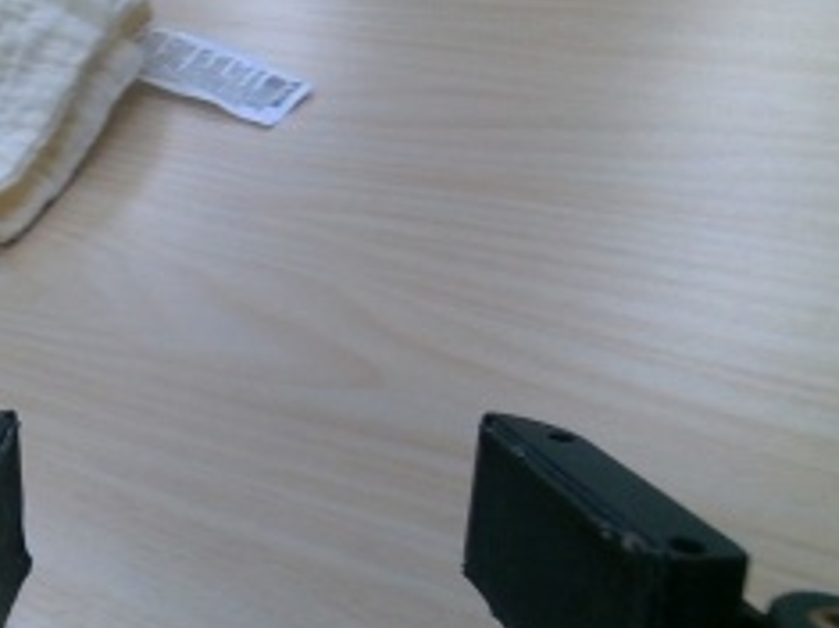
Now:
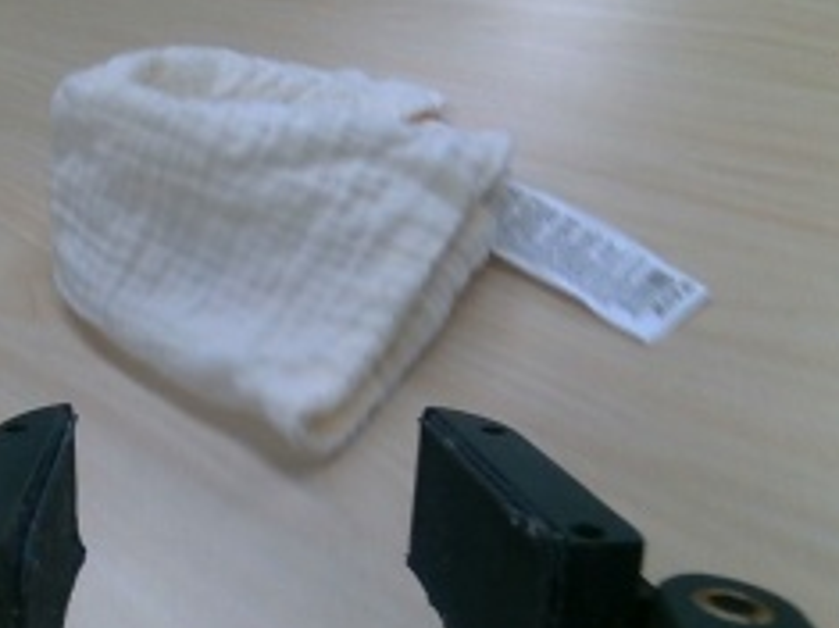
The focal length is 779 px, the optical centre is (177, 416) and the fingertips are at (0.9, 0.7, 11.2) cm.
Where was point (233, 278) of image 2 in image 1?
out of view
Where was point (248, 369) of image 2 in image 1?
out of view
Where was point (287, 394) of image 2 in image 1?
out of view
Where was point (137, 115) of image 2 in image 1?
out of view
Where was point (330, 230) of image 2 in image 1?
out of view
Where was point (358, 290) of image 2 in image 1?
[17, 98]
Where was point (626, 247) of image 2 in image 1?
[250, 65]
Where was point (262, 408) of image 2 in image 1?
out of view
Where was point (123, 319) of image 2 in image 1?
out of view
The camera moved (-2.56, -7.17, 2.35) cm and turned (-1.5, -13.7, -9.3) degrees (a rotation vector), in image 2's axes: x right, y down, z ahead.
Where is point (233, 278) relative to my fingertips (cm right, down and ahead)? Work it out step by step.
Match in image 1: out of view, so can't triangulate
Depth ≈ 24.1 cm
Right of the camera = (x − centre x) × depth ÷ focal length = (233 − 177) × 24.1 ÷ 779 = 1.7 cm
Down from the camera = (y − centre y) × depth ÷ focal length = (278 − 416) × 24.1 ÷ 779 = -4.3 cm
Offset = (right, down, depth) − fingertips = (1.7, -4.3, 24.1) − (0.9, 0.7, 11.2) = (0.8, -5.0, 12.9) cm
Would closing now pinch that exact spot? no
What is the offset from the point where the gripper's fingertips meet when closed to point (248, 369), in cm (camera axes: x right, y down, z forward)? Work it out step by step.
Match in image 1: out of view, so can't triangulate
Depth ≈ 22.4 cm
Right of the camera = (x − centre x) × depth ÷ focal length = (248 − 177) × 22.4 ÷ 779 = 2.0 cm
Down from the camera = (y − centre y) × depth ÷ focal length = (369 − 416) × 22.4 ÷ 779 = -1.4 cm
Offset = (right, down, depth) − fingertips = (2.0, -1.4, 22.4) − (0.9, 0.7, 11.2) = (1.1, -2.1, 11.2) cm
Would closing now pinch that exact spot? no
